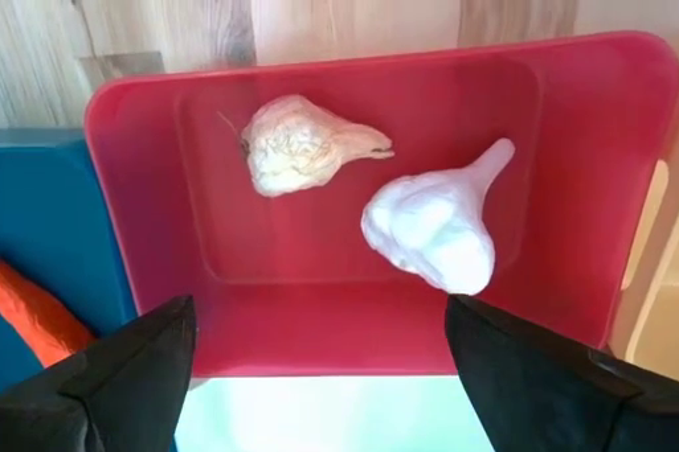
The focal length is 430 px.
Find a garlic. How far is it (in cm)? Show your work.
Location: (302, 140)
Edges: (306, 100), (326, 182)
Size in pixels = √((326 - 306)² + (182 - 100)²) = 84 px
True size ≈ 3.4 cm
Distance = focal length × true size / size in pixels = 430 × 3.4 / 84 = 17.4 cm
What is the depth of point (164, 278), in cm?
19.8
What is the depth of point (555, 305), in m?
0.185
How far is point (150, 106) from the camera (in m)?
0.172
